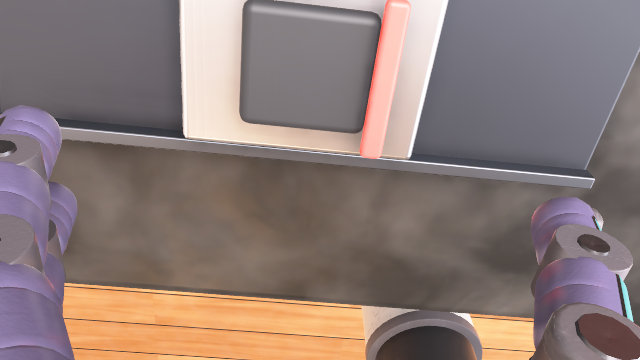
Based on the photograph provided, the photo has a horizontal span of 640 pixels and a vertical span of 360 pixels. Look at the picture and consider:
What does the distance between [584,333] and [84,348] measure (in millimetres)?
1725

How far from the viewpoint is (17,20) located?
18.6 centimetres

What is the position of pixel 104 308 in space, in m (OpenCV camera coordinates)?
(-0.624, 0.372, 1.441)

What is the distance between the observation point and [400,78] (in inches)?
7.03

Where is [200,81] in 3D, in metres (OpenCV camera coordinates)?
(-0.043, -0.035, 0.178)

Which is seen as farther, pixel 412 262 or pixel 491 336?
pixel 491 336

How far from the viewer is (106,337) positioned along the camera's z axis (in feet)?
4.938

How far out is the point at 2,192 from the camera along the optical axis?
6.3 centimetres

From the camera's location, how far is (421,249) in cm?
25.6

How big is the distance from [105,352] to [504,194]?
1593mm

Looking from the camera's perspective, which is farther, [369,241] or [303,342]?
[303,342]

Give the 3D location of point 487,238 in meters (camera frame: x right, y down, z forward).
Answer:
(0.085, 0.030, 0.253)

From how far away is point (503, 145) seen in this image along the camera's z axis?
21.6 centimetres

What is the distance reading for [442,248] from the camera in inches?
10.08

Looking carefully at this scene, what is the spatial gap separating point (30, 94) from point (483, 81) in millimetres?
183

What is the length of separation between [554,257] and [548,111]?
0.144 meters

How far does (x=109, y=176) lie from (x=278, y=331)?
1.348 meters

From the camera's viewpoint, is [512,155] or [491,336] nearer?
[512,155]

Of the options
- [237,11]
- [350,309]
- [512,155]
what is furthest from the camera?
[350,309]

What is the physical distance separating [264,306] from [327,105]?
1338mm

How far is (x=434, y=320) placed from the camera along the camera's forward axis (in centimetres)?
61.9

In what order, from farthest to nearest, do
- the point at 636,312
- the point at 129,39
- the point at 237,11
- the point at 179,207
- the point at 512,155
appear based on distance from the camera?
the point at 636,312, the point at 179,207, the point at 512,155, the point at 129,39, the point at 237,11

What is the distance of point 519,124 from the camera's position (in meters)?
0.211
